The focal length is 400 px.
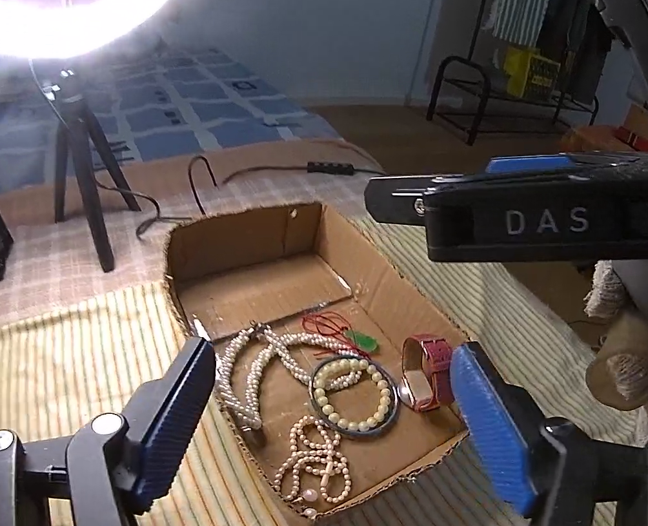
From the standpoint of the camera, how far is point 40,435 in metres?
0.219

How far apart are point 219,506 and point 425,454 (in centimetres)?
14.9

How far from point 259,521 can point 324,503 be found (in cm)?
4.4

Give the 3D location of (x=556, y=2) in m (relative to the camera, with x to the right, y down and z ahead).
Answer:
(1.297, -1.430, 1.581)

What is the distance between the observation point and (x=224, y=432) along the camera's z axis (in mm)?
260

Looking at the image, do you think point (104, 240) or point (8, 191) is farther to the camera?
point (8, 191)

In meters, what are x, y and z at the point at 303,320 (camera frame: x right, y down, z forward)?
(-0.018, 0.050, 0.349)

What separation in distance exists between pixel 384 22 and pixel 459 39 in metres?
0.567

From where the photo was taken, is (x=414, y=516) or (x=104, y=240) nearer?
(x=414, y=516)

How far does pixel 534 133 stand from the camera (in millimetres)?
2188

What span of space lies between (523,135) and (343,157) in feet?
6.417

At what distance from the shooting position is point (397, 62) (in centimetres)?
193.5

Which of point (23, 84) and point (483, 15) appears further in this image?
point (483, 15)

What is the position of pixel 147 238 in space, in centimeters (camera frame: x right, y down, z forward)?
(-19.7, -2.6, 41.4)

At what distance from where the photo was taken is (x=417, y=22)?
1809 mm

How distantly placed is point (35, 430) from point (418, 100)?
2.344 m

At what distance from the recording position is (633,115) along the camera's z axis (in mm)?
1326

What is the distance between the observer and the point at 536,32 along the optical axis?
167.1 centimetres

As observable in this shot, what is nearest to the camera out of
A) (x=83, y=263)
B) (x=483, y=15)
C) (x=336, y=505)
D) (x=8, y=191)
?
(x=336, y=505)

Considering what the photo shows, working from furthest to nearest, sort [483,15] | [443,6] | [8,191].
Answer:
[443,6], [483,15], [8,191]

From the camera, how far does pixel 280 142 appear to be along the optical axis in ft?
2.118

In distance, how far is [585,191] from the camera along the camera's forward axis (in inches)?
3.25

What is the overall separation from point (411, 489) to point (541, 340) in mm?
222
